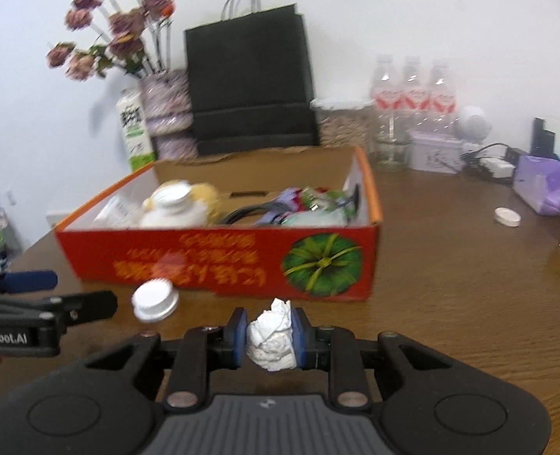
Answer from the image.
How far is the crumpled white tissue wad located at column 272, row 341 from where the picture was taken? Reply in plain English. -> Maybe 11.8 cm.
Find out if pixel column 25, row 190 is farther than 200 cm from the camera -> no
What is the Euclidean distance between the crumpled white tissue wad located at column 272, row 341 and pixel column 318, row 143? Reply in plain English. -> Close to 49.9 cm.
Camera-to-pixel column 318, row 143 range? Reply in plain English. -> I'd estimate 56.0 cm.
